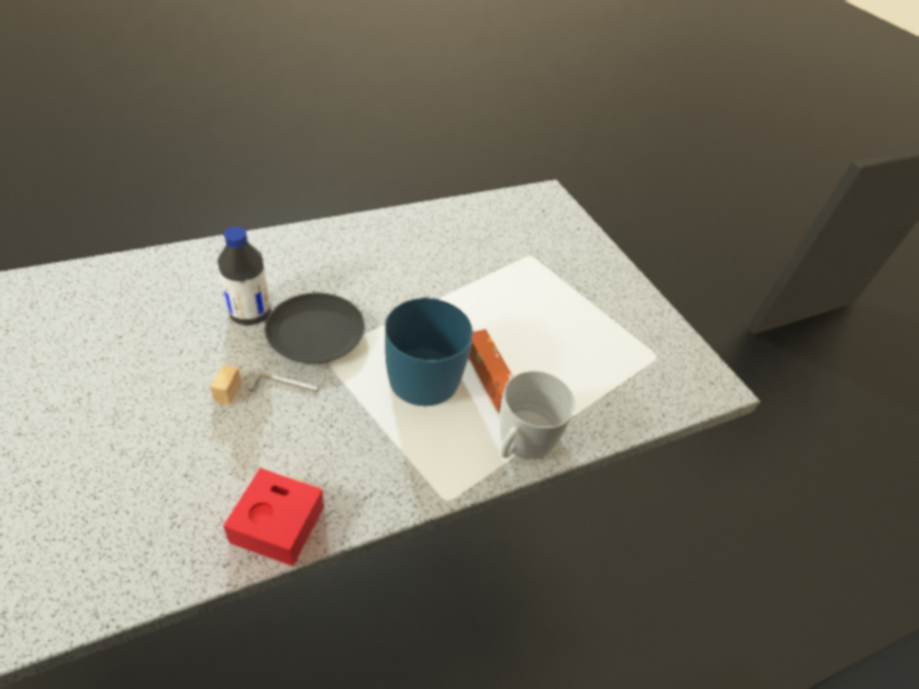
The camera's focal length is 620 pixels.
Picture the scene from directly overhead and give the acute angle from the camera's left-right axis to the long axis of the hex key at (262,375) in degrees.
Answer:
14
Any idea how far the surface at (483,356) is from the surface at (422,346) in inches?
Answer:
3.9
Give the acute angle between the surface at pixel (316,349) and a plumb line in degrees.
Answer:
90
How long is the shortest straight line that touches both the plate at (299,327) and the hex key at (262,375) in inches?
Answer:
1.1
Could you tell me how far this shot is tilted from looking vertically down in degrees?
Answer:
43
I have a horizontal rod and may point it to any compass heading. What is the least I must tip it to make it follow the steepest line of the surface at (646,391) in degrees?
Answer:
0
